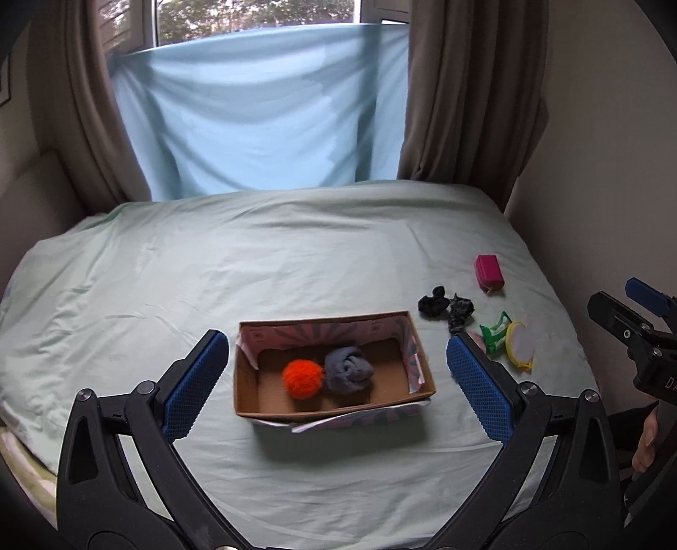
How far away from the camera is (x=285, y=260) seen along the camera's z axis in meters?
0.669

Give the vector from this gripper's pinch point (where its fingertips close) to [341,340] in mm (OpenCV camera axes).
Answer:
(5, 112, 350)

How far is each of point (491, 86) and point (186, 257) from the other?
1.156 m

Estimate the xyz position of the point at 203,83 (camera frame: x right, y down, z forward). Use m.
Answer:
(-0.499, -0.669, 0.693)

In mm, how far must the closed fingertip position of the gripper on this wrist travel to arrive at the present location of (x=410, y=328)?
346

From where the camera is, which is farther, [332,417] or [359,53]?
[359,53]

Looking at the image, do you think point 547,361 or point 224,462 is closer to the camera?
point 224,462

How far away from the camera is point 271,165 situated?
960 mm

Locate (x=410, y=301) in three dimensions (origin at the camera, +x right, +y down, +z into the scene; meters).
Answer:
(0.167, 0.089, 0.587)

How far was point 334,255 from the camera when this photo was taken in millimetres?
689

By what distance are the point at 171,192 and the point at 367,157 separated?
2.912 feet

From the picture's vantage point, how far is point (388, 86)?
798 millimetres

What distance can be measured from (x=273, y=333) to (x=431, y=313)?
13.40 inches

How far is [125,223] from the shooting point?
749 mm

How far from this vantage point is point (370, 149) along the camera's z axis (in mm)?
982

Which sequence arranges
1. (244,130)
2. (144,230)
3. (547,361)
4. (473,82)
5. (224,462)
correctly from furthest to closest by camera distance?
1. (244,130)
2. (144,230)
3. (473,82)
4. (547,361)
5. (224,462)

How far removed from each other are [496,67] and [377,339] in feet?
3.163

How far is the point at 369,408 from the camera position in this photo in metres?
0.322

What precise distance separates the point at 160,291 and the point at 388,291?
0.586 m

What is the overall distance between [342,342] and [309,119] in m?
0.792

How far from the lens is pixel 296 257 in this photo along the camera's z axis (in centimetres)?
67.7

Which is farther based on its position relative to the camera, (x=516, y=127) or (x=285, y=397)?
(x=516, y=127)

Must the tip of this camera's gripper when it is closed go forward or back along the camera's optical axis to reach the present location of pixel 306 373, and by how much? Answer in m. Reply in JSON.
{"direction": "forward", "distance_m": 0.271}

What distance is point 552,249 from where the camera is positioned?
0.692m

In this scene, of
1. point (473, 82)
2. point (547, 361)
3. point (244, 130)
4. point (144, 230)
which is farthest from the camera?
point (244, 130)

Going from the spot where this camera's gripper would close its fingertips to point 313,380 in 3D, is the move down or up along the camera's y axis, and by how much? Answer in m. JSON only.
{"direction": "down", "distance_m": 0.159}

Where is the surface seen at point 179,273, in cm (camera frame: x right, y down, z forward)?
(-43.6, 2.6, 61.6)
